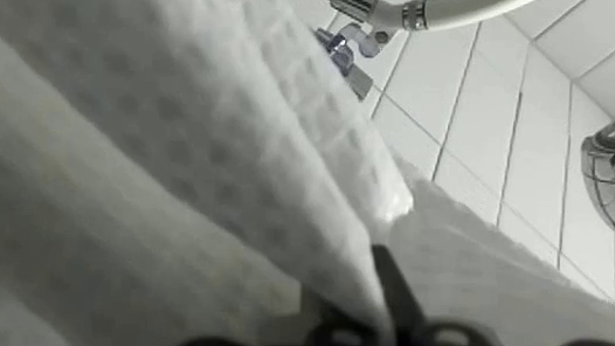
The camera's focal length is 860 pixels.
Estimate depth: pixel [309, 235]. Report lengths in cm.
14.5 centimetres
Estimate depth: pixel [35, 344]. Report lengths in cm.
16.7 centimetres
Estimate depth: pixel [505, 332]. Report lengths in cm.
15.1 centimetres
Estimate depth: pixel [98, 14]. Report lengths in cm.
12.6 centimetres
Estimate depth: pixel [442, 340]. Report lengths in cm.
13.0 centimetres
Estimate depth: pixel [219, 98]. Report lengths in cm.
13.3 centimetres
